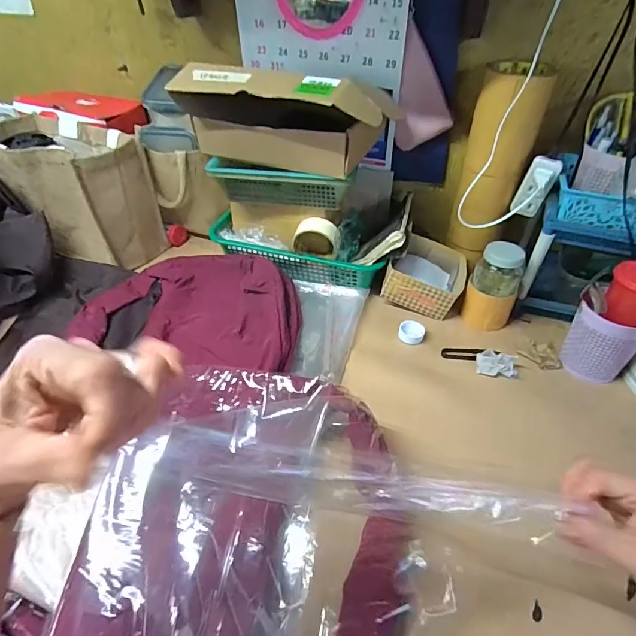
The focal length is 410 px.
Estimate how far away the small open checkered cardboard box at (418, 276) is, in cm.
76.3
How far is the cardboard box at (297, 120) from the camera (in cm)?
62.1
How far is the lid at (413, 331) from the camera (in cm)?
69.6
